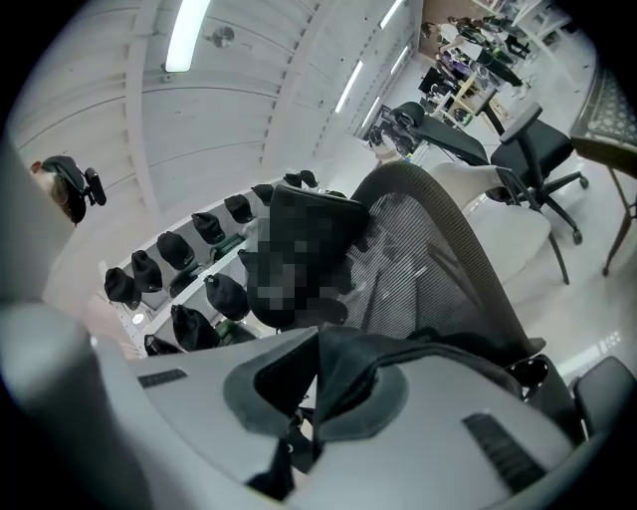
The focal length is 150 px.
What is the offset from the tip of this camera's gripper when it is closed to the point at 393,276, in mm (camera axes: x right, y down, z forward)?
(130, -16, 133)

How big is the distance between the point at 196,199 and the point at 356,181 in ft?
15.21

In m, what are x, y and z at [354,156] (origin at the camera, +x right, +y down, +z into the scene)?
(1.133, -3.287, 4.495)

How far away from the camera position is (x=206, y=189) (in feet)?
5.75

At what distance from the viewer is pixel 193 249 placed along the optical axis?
0.88m

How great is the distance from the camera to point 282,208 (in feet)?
0.74

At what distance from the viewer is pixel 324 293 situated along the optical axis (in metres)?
0.33

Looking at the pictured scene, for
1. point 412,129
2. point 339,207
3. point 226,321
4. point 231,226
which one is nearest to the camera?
point 339,207

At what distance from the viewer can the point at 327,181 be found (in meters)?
5.00

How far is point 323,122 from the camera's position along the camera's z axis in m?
3.08

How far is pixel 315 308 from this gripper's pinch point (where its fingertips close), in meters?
0.25

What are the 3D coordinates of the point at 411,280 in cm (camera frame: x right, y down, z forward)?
(14.7, 4.2, 22.2)

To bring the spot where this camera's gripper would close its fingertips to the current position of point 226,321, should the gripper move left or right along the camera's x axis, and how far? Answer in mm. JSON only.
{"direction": "left", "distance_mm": 531}

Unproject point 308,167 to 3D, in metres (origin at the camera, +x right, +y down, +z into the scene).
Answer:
(-0.373, -2.455, 3.916)

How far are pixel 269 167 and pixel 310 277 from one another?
3.16 metres

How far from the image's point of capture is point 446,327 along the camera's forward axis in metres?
0.20

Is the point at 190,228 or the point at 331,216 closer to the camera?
the point at 331,216

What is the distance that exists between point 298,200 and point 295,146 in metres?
3.63

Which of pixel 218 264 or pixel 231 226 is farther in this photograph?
pixel 231 226

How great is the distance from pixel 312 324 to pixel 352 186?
5.30m

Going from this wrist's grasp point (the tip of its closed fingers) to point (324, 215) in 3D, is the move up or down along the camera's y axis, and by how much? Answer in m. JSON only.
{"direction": "up", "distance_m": 0.107}

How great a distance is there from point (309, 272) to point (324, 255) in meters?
0.06

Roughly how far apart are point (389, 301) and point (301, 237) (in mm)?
194

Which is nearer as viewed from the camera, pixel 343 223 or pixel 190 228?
pixel 343 223

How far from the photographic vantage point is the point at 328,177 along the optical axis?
4953 mm

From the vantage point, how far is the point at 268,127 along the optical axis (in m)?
1.96

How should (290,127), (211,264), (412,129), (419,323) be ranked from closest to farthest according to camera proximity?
(419,323)
(412,129)
(211,264)
(290,127)
